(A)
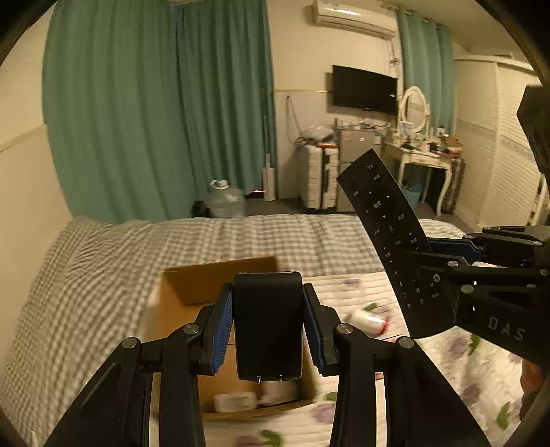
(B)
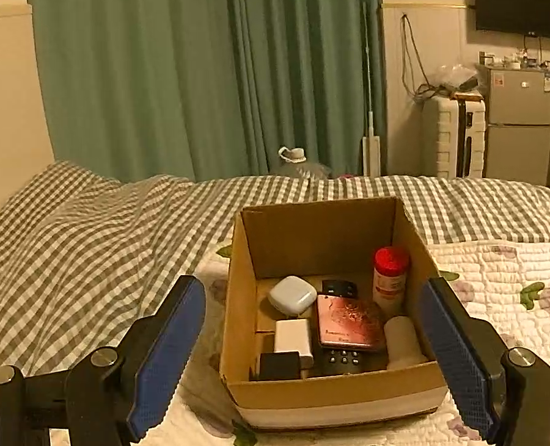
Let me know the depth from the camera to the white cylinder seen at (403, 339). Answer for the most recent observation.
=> It's roughly 13.6 inches from the lens.
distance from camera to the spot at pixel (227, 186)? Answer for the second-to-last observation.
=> It's roughly 63.6 inches from the lens.
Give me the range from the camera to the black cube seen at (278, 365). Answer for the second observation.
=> That's 13.8 inches.
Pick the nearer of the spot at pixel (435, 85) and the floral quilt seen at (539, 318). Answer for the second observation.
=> It's the floral quilt seen at (539, 318).
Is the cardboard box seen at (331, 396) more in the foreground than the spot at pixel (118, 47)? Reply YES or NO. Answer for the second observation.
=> YES
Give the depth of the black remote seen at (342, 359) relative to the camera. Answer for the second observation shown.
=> Somewhere near 14.0 inches.
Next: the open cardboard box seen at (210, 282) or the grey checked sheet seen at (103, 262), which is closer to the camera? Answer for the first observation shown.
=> The open cardboard box, it seems.
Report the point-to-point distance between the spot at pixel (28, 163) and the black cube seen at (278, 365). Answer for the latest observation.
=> Estimated: 32.3 inches.
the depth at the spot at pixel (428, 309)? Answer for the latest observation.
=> 4.1 inches or so.
